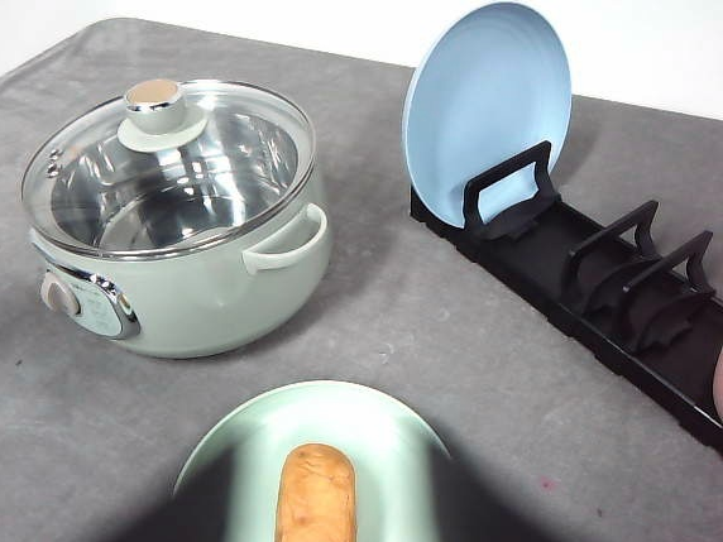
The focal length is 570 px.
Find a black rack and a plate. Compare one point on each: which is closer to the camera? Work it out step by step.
Black rack: at (649, 321), depth ~ 46.4 cm
Plate: at (488, 95), depth ~ 54.6 cm
Comparison: 46.4 < 54.6
Closer: black rack
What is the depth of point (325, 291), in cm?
54.9
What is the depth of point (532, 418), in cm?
44.5
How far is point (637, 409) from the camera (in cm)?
44.3
